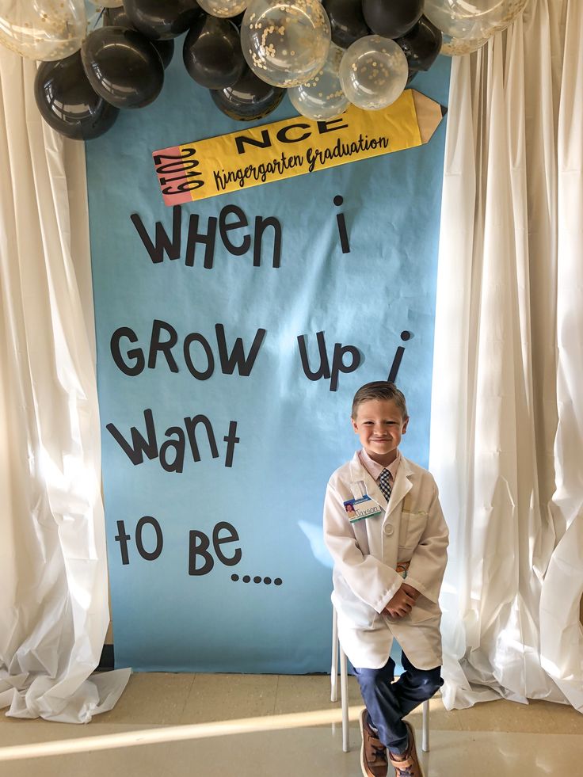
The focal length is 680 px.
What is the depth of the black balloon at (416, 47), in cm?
184.8
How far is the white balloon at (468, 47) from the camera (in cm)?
189.7
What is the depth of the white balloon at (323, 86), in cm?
193.8
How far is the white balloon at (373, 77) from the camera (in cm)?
178.6
